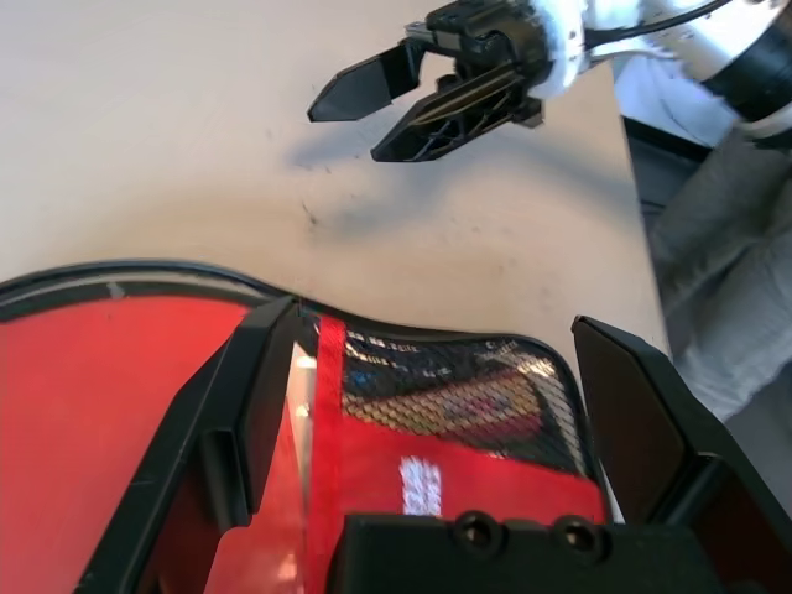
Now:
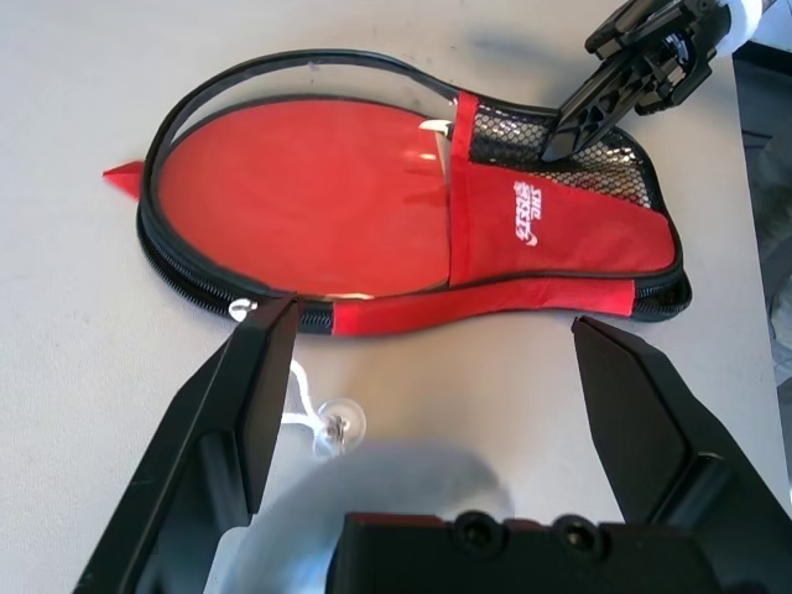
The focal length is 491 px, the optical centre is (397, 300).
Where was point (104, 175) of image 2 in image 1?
out of view
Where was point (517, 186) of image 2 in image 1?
[406, 467]
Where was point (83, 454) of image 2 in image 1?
out of view
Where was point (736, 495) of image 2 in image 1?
on the gripper
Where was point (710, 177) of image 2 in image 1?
hidden
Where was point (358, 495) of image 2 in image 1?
out of view
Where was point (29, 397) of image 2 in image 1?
out of view
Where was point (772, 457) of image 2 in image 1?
out of view
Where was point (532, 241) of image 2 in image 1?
hidden
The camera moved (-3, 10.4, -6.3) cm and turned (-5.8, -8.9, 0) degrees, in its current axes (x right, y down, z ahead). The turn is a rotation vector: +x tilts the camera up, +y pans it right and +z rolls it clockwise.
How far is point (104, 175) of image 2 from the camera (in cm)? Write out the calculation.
In image 1: out of view, so can't triangulate
Estimated depth ~ 25.5 cm
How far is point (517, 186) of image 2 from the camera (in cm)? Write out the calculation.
In image 1: (406, 467)
Lens distortion: small
With the camera's turn undone = (406, 467) rotated by (5.8, 8.9, 0) degrees = (482, 415)
Parallax in y = 415 - 186 = 229 px
Pixels from centre = 415 - 300 = 115 px
Depth = (focal length * move down - pixels from centre * move ahead) / parallax = (491 * 10.4 - 115 * (-6.3)) / 229 = (5106.4 - (-724.5)) / 229 = 5830.9 / 229 = 25.5 cm
